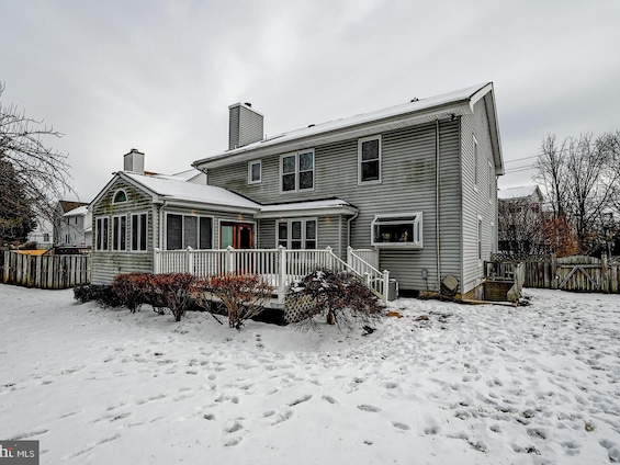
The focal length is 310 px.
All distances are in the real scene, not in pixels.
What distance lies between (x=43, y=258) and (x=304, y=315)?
546 inches

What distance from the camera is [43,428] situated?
315 cm

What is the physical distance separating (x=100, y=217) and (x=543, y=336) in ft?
47.8

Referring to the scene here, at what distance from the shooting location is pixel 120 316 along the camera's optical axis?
846 centimetres

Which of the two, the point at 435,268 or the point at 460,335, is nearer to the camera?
the point at 460,335

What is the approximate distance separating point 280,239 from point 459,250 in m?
6.49

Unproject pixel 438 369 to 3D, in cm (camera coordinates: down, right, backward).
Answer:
(200, 188, -452)

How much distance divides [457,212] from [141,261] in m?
10.4

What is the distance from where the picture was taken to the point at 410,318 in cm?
722

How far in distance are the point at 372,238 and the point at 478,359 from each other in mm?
5850

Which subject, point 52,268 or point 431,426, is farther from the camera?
point 52,268

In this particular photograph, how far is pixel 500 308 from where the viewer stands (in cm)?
825

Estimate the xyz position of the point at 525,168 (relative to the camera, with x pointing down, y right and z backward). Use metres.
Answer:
(-4.98, 16.69, -23.83)

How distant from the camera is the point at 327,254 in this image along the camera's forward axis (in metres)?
7.74

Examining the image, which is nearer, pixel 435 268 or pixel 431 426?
pixel 431 426

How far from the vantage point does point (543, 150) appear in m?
23.1

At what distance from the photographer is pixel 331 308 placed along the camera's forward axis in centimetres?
628

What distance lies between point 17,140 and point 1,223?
5.96ft

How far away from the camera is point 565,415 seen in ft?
10.7

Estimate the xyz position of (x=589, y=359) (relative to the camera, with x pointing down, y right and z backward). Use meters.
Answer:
(1.94, 4.28, -4.68)

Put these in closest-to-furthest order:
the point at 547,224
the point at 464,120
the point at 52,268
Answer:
the point at 464,120
the point at 52,268
the point at 547,224

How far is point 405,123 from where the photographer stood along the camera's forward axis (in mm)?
9982

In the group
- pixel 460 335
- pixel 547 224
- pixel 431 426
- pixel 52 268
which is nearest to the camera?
pixel 431 426
